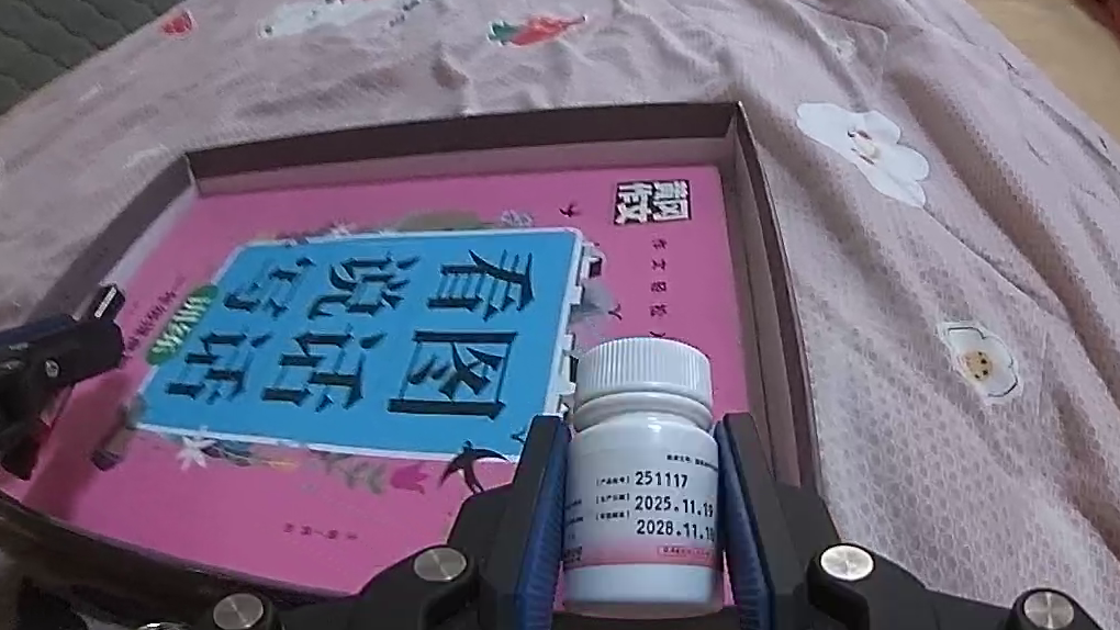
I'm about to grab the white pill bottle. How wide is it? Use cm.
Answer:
2.4
